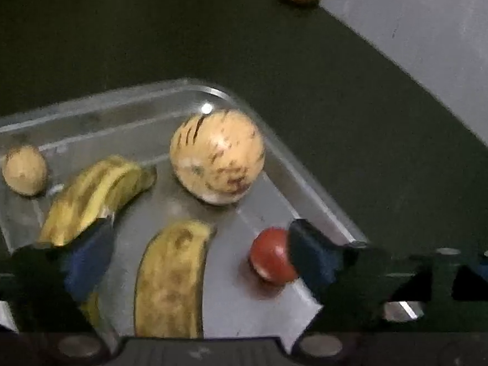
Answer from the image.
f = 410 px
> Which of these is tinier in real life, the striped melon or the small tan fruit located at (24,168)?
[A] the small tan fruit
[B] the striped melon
A
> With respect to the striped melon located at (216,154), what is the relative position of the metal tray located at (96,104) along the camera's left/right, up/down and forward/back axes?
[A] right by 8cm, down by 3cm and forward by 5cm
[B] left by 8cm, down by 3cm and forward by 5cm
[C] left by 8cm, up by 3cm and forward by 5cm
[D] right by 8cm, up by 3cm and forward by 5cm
C
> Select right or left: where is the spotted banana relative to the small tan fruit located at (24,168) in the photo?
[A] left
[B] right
B
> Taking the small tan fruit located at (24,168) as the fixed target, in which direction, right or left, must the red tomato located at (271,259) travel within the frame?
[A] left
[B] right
A
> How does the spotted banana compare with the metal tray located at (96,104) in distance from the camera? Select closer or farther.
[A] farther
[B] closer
B
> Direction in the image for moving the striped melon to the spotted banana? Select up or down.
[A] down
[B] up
A
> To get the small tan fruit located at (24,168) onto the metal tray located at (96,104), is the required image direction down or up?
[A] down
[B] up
B
